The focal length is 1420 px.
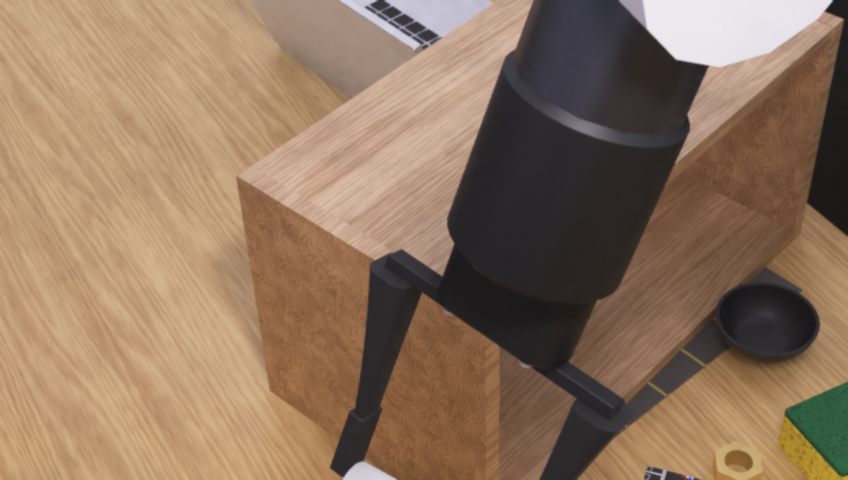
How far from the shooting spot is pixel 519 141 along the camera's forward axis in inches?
17.32

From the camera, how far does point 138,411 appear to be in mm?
1093

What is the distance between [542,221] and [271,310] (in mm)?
603

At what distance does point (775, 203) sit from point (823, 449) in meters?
0.272

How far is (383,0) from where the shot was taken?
1.480 meters

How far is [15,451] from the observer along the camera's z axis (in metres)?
1.068

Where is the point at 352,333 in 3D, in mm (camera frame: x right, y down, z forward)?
(-49, 64, 962)

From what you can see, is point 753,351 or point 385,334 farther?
point 753,351

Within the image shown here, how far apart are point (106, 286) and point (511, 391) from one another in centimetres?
36.3

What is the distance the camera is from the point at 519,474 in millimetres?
1021

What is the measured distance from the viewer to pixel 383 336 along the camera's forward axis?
0.528 metres

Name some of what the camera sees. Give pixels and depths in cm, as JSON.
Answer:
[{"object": "nut", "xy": [739, 458], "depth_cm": 103.2}]

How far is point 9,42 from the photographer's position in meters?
1.467

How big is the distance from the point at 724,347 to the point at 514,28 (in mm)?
302

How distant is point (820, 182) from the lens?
1.724 meters

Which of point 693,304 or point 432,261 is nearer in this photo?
point 432,261

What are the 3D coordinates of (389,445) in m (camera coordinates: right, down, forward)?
(-0.025, 0.147, 1.014)

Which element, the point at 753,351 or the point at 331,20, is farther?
the point at 331,20
